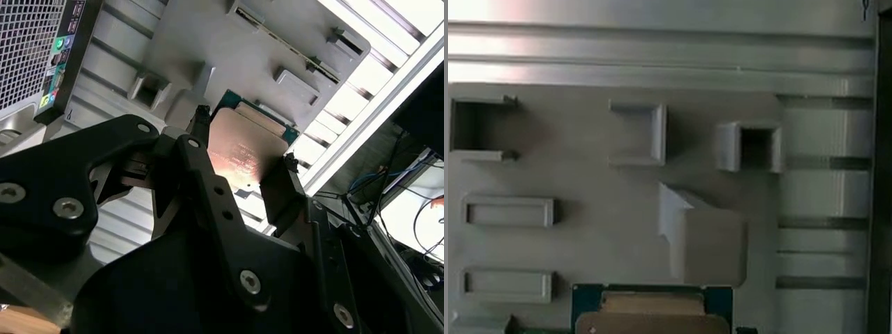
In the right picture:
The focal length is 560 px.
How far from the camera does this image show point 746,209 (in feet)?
1.21

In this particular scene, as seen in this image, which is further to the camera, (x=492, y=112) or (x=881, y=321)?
(x=881, y=321)

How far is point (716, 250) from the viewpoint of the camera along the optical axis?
0.727 feet

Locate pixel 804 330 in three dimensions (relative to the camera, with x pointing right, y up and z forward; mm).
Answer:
(88, -108, 382)

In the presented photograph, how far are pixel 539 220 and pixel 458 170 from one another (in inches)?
2.45

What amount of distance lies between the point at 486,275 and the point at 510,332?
0.04 meters

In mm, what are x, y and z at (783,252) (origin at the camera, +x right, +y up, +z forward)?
(74, -56, 378)

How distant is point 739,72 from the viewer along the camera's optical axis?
368 mm

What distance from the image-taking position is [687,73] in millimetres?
365

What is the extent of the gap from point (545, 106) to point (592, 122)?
0.105 feet

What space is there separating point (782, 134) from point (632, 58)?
4.27 inches

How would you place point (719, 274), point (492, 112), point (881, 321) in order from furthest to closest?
point (881, 321) → point (492, 112) → point (719, 274)

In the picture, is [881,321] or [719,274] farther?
[881,321]

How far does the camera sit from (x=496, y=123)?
34.6cm

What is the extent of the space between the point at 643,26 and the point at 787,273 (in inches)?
7.44

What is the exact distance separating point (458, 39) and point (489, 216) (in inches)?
4.60

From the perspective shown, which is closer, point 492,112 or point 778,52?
point 492,112

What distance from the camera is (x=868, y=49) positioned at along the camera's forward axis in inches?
14.88

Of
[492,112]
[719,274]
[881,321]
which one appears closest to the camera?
[719,274]

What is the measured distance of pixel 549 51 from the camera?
0.35 metres

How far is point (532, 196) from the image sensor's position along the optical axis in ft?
1.15

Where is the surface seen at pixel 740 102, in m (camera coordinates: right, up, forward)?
(0.045, 0.042, 0.364)

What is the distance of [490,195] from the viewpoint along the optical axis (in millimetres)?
347
